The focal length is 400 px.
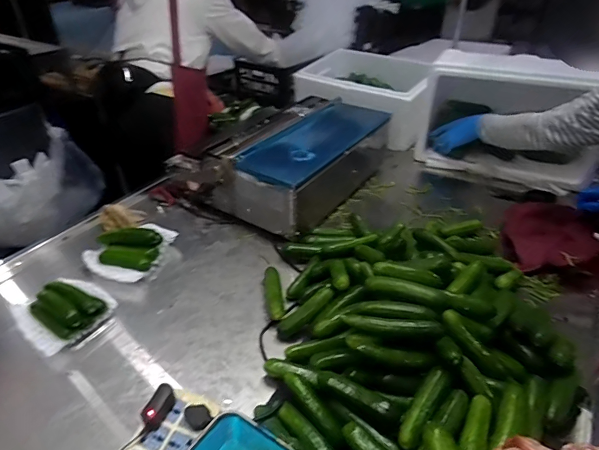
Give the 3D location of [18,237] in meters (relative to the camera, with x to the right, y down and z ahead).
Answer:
(-1.141, 0.052, 1.605)

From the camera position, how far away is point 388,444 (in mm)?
550

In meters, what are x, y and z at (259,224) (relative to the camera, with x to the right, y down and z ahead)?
(-0.096, -0.001, 0.975)

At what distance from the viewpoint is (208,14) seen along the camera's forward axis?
4.368ft

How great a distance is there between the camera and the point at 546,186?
1.13 metres

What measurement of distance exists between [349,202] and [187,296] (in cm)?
50.3

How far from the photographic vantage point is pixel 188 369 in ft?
2.21

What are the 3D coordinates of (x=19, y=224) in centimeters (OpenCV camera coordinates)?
(-111.1, -0.3, 157.2)

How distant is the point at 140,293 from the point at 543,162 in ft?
3.64

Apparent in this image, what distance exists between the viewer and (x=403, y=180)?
118.2 cm

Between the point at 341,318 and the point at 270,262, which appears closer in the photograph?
the point at 341,318

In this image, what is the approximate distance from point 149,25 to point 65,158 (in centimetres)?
88.0

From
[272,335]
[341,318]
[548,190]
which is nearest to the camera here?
[341,318]

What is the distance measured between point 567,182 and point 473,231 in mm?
379

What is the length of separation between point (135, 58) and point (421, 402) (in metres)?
1.23

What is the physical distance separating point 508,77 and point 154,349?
1020 mm

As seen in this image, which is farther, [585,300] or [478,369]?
[585,300]

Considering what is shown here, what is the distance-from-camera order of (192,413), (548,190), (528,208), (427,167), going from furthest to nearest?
(427,167) → (548,190) → (528,208) → (192,413)

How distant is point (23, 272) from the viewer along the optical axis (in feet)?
2.80

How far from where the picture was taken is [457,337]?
630 millimetres

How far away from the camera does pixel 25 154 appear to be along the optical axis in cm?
169.2

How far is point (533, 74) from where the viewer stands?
1.04 metres

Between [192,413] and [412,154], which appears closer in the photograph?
[192,413]
